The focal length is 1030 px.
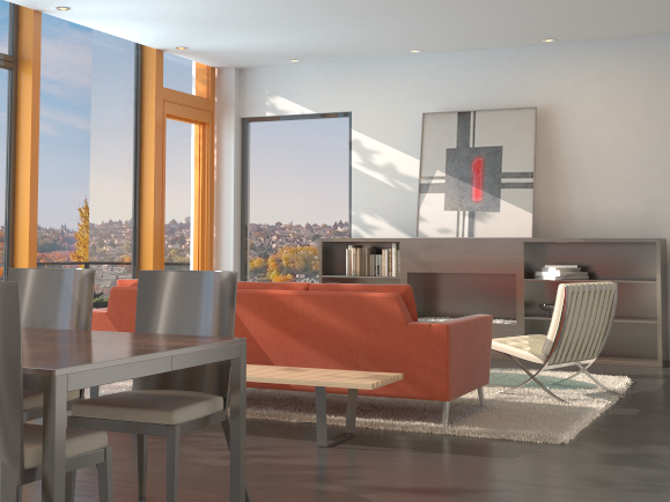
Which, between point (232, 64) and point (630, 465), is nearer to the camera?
point (630, 465)

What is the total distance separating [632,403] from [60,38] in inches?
236

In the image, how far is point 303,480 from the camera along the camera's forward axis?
477 cm

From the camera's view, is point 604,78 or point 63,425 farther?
point 604,78

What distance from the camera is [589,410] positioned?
6.68m

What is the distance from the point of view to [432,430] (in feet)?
19.7

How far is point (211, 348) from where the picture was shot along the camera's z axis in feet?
12.4

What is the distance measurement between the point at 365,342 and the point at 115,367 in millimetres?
3003

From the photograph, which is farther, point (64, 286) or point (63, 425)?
point (64, 286)

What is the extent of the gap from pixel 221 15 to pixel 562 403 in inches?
179

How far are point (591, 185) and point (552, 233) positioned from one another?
0.61 m

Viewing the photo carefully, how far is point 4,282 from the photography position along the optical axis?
9.44 ft

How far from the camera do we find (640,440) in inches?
231

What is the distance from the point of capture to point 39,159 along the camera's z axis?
9251mm

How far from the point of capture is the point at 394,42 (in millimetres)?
10315

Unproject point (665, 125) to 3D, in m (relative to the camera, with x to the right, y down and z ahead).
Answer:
(3.21, -1.22, 10.03)

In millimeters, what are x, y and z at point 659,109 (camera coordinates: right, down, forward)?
(3158, -1386, 10050)

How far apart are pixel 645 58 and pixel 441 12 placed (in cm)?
239

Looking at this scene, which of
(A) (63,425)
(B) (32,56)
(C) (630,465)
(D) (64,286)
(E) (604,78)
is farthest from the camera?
(E) (604,78)

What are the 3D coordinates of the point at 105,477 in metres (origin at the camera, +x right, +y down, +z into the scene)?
(-0.73, 0.72, 3.30)

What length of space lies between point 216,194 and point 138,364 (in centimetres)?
858

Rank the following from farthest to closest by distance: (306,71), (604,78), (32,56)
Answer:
(306,71) → (604,78) → (32,56)

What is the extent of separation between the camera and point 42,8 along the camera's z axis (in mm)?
8805
